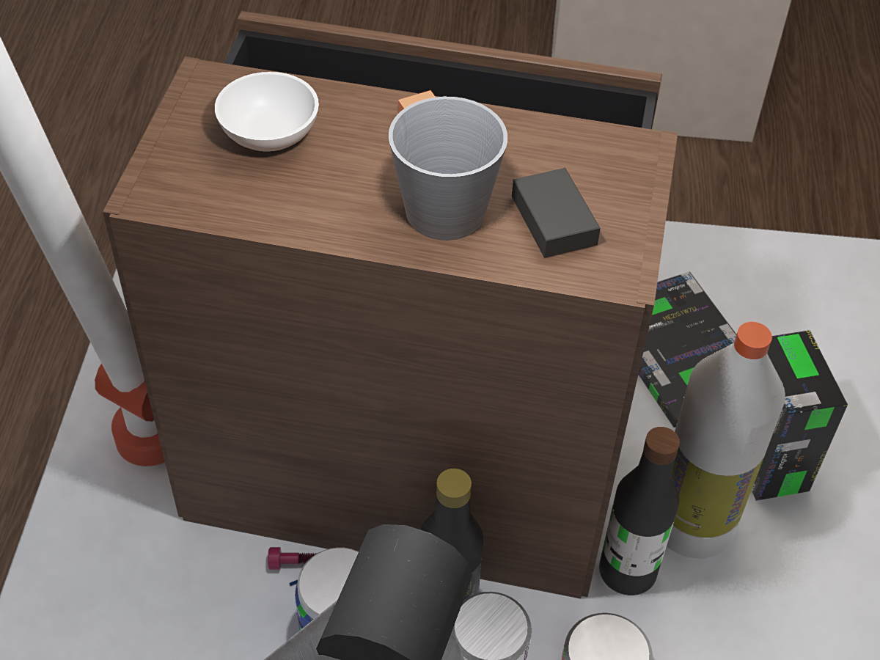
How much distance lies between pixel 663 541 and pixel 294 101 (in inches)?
21.38

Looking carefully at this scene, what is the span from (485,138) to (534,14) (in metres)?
2.047

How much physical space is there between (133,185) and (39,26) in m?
2.037

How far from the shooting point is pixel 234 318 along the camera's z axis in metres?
1.085

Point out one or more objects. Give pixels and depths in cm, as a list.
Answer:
- bottle [642,518]: 121.3 cm

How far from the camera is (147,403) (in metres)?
1.325

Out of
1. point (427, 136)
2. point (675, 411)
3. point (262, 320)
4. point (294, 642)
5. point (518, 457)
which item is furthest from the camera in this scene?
point (675, 411)

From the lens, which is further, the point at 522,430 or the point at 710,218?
the point at 710,218

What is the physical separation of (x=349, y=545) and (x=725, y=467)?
0.388m

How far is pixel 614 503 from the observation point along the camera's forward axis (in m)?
1.242

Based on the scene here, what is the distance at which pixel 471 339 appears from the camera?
1.041 m

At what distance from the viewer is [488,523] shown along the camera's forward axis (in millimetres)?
1246

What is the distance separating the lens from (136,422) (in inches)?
53.90

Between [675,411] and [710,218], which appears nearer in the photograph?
[675,411]

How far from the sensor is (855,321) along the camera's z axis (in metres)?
1.563

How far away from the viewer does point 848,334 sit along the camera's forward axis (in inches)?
60.99

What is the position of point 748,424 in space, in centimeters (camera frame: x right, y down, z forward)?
(27.7, 8.5, 117.1)

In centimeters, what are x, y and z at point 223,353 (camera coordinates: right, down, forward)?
(-18.7, 2.0, 112.5)
